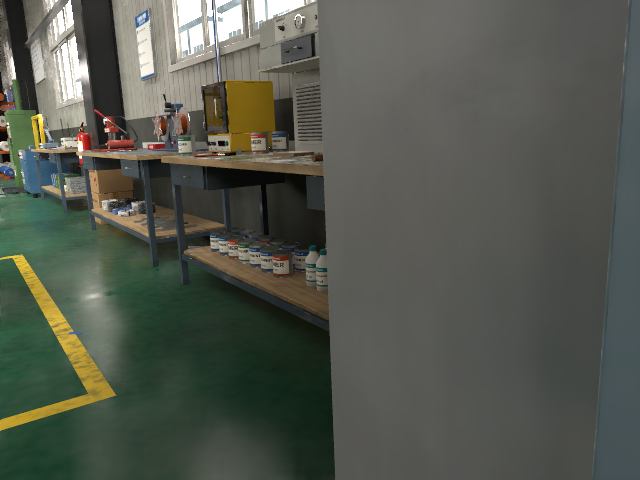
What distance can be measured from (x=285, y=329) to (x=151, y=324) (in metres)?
0.69

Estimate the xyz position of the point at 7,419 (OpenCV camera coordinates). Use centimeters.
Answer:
(-106.1, 61.0, 177.8)

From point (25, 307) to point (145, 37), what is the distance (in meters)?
3.20

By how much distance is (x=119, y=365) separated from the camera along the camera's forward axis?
2165 mm

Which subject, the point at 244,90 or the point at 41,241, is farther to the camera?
the point at 41,241

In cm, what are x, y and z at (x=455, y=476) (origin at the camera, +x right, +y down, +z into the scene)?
(13.5, 23.6, 52.2)

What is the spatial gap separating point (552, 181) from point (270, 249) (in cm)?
230.2

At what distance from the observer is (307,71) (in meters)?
2.67

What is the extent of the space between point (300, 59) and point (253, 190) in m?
1.56

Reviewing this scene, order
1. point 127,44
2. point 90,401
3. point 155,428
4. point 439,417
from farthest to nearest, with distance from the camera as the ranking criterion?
point 127,44 → point 90,401 → point 155,428 → point 439,417

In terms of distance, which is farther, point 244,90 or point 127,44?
point 127,44

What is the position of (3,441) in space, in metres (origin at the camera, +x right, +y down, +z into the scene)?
(-0.997, 0.634, 1.649)

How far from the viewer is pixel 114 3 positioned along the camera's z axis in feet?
19.37

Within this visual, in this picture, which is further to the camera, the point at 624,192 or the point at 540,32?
the point at 540,32

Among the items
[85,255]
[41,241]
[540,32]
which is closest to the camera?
[540,32]

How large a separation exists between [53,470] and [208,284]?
1825mm

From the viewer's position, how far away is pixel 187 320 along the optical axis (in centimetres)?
265.8

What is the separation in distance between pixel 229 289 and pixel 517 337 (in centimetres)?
281.9

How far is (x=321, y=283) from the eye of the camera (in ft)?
7.57

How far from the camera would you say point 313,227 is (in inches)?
127.05

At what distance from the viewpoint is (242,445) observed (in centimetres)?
157.7

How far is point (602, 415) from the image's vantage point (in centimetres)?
17.0

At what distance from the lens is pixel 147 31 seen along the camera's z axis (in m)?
5.05
